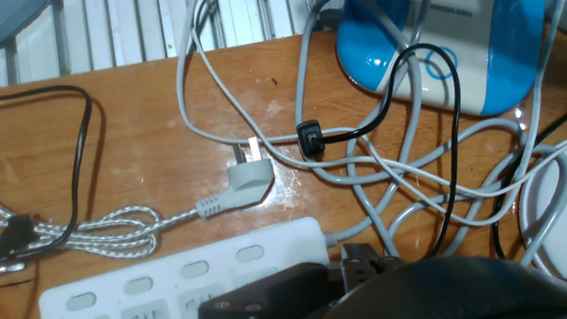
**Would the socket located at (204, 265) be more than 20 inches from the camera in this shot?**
nope

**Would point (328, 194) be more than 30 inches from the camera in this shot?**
nope

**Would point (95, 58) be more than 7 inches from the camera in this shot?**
yep

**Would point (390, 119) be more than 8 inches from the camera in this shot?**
yep

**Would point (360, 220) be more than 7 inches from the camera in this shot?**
yep

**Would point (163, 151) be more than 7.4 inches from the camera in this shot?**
yep

